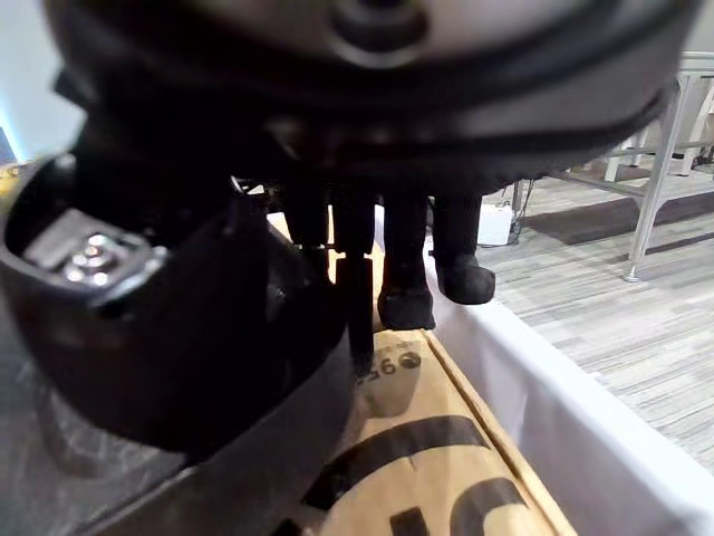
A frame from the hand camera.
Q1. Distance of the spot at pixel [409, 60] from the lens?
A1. 44mm

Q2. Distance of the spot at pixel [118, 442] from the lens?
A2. 63mm

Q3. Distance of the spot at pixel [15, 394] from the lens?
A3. 64mm

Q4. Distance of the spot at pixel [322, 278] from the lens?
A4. 95mm

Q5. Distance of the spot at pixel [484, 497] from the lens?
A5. 82mm

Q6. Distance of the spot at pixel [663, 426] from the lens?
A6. 705mm

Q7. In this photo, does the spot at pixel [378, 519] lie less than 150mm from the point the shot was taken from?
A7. Yes

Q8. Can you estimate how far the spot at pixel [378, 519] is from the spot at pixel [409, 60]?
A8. 93mm

